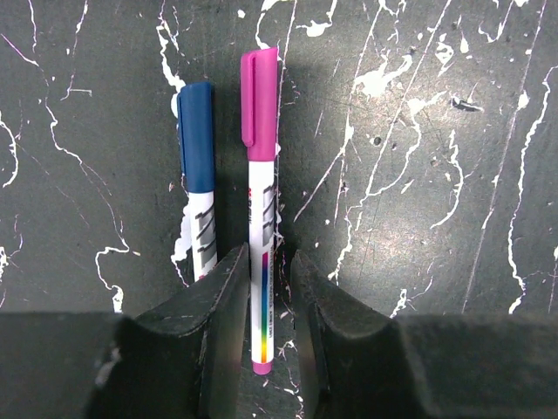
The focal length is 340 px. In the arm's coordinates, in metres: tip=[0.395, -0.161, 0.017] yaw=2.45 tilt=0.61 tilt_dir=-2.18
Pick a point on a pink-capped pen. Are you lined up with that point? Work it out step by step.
Pink-capped pen: at (260, 105)
Going straight down, the gripper lands at: (268, 255)
Gap right in the image ≈ -0.002 m
Gap up in the image ≈ 0.062 m
Image right, in the arm's axes = (cos(yaw), sin(yaw)) = (cos(2.45), sin(2.45)) = (-0.770, 0.638)
Image up, in the arm's axes = (-sin(yaw), cos(yaw)) = (-0.638, -0.770)
Move = gap right × image right + gap up × image up = -0.002 × (-0.770, 0.638) + 0.062 × (-0.638, -0.770) = (-0.038, -0.049) m
Target = tip + move = (0.395, -0.161) + (-0.038, -0.049) = (0.357, -0.210) m
Length of the move = √((-0.038)² + (-0.049)²) = 0.062 m
Lined up (within 0.02 m)? 0.062 ≥ 0.02, so no
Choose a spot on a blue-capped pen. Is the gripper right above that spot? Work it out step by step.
Blue-capped pen: at (197, 140)
Going straight down, the gripper lands at: (268, 255)
Gap right in the image ≈ -0.025 m
Gap up in the image ≈ 0.049 m
Image right, in the arm's axes = (cos(yaw), sin(yaw)) = (cos(2.45), sin(2.45)) = (-0.770, 0.638)
Image up, in the arm's axes = (-sin(yaw), cos(yaw)) = (-0.638, -0.770)
Move = gap right × image right + gap up × image up = -0.025 × (-0.770, 0.638) + 0.049 × (-0.638, -0.770) = (-0.012, -0.054) m
Target = tip + move = (0.395, -0.161) + (-0.012, -0.054) = (0.383, -0.215) m
Length of the move = √((-0.012)² + (-0.054)²) = 0.055 m
Lined up (within 0.02 m)? 0.055 ≥ 0.02, so no
